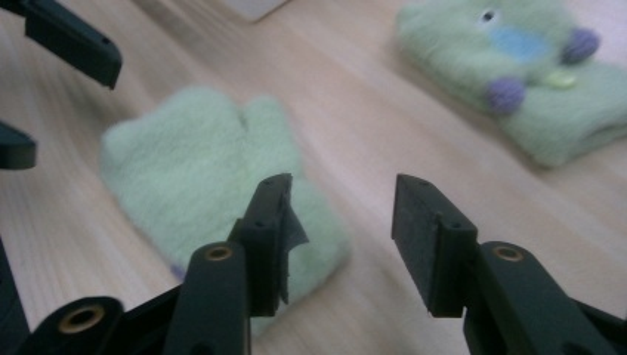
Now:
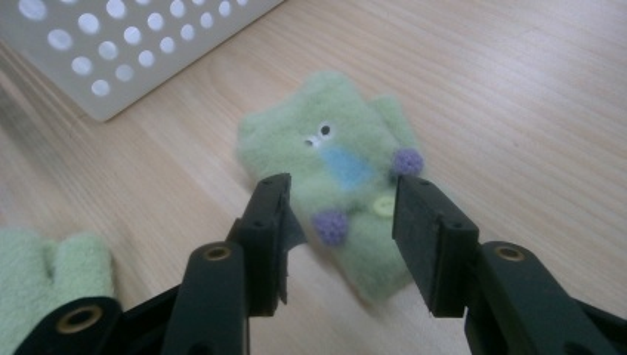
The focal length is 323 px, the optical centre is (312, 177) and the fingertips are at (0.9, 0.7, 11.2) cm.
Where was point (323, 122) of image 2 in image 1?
[487, 8]
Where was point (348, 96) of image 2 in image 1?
out of view
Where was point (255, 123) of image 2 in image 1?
[418, 7]
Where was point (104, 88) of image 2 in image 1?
out of view
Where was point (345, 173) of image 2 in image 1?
[517, 48]
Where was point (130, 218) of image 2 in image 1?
[291, 97]
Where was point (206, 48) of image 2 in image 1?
out of view
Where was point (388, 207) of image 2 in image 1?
[566, 78]
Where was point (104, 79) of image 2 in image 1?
out of view
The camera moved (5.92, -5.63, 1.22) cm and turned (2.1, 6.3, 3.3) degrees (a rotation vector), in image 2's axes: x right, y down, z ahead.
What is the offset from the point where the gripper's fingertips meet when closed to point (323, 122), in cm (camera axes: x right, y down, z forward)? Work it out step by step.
Same point in image 1: (487, 8)
Lens distortion: small
Without the rotation = (487, 8) rotated by (-2.1, -6.3, -3.3) degrees = (432, 22)
Shift in x = 432 - 323 = 109 px
Pixels from centre = 432 - 312 = 120 px
Depth = (focal length * move right - pixels from centre * move ahead) / shift = (323 * 5.92 - 120 * 1.22) / 109 = (1912.16 - 146.4) / 109 = 1765.76 / 109 = 16.2 cm
Right of the camera = (x - centre x) * depth / focal length = (323 - 312) * 16.2 / 323 = 0.6 cm
Down from the camera = (y - centre y) * depth / focal length = (122 - 177) * 16.2 / 323 = -2.8 cm
Offset = (right, down, depth) - fingertips = (0.6, -2.8, 16.2) - (0.9, 0.7, 11.2) = (-0.3, -3.5, 5.0) cm
Between the fingers? no
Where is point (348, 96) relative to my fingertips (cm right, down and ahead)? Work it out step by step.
Same point in image 1: out of view, so can't triangulate
Estimated depth ≈ 15.8 cm
Right of the camera = (x - centre x) * depth / focal length = (348 - 312) * 15.8 / 323 = 1.8 cm
Down from the camera = (y - centre y) * depth / focal length = (96 - 177) * 15.8 / 323 = -4.0 cm
Offset = (right, down, depth) - fingertips = (1.8, -4.0, 15.8) - (0.9, 0.7, 11.2) = (0.9, -4.7, 4.6) cm
Between the fingers? no
